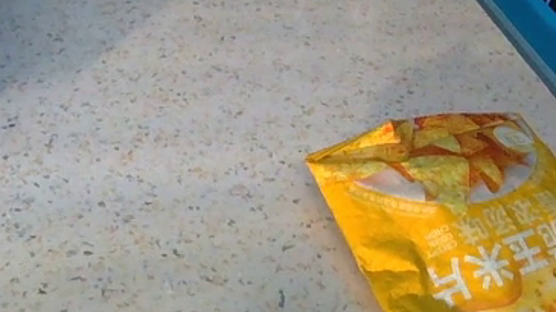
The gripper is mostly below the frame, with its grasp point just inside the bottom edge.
| range to the yellow snack bag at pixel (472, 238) from gripper tips | 0.17 m. |
